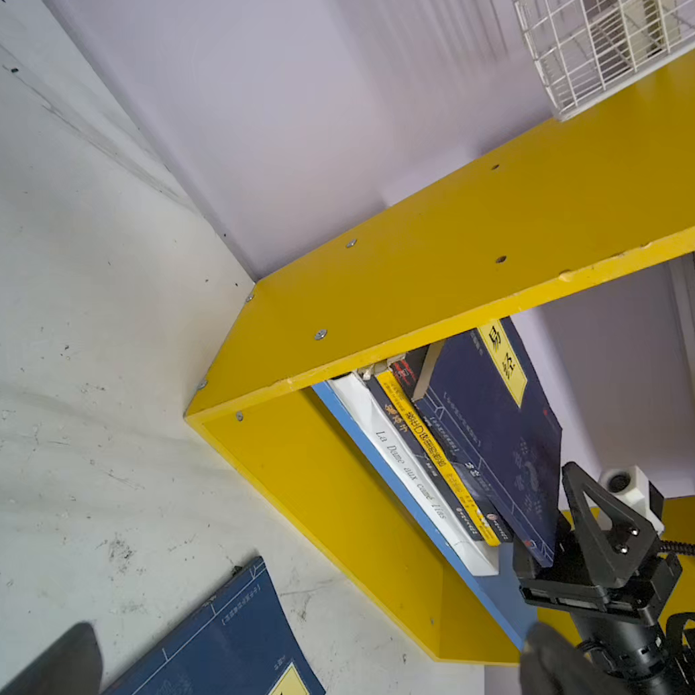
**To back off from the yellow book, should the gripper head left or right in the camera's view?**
left

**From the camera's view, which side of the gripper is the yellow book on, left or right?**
right

